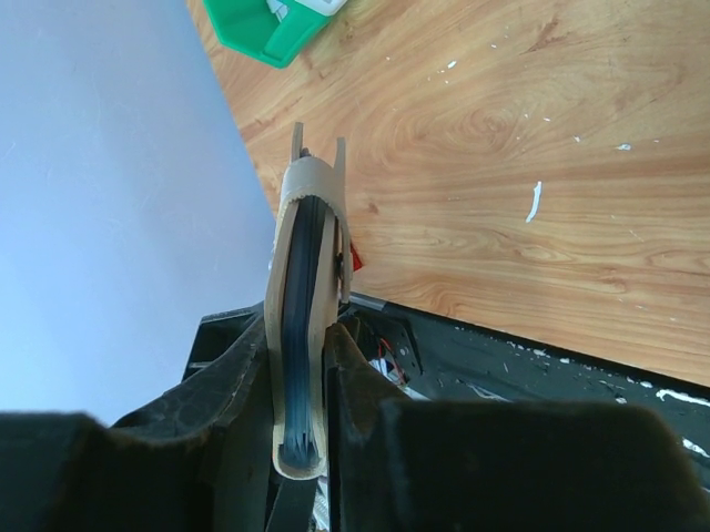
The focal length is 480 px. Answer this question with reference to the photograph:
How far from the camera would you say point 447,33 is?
12.22 inches

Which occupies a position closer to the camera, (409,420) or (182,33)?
(409,420)

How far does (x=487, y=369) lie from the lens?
1.476ft

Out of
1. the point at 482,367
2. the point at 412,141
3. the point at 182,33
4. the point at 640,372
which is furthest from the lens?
the point at 182,33

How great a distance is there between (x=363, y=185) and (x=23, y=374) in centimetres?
61.7

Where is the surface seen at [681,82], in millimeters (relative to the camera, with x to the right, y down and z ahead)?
(142, -80, 215)

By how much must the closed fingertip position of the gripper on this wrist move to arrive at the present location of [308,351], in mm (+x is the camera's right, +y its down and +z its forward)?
(5, 5, -28)

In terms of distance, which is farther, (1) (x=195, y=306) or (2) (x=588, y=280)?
(1) (x=195, y=306)

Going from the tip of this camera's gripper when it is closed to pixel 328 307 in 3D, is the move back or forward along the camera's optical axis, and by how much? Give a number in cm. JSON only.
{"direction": "back", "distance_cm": 1.9}

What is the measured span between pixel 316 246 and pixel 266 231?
2.439ft

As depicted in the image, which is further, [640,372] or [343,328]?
[640,372]

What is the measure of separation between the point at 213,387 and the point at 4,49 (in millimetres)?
819

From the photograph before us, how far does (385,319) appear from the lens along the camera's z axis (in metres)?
0.568

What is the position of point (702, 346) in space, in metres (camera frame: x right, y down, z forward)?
(0.182, 0.042, 0.261)

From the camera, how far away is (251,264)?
2.786 ft

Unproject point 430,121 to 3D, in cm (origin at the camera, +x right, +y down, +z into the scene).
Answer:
(5.7, -10.9, 36.2)

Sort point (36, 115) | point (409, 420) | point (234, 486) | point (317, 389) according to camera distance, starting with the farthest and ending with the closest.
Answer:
point (36, 115)
point (317, 389)
point (234, 486)
point (409, 420)

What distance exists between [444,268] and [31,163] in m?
0.638

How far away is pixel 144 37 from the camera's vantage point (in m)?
0.732

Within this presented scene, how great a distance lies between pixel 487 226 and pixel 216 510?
0.327 meters

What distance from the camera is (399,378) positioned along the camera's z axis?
2.054 feet

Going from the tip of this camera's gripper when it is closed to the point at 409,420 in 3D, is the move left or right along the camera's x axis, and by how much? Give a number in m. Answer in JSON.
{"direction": "right", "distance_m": 0.021}

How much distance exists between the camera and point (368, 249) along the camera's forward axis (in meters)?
0.551

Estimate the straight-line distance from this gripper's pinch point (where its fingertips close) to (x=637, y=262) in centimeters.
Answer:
21.1

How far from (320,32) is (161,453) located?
45.5 cm

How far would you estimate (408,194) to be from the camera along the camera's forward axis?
1.410 feet

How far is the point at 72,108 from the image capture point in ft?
2.286
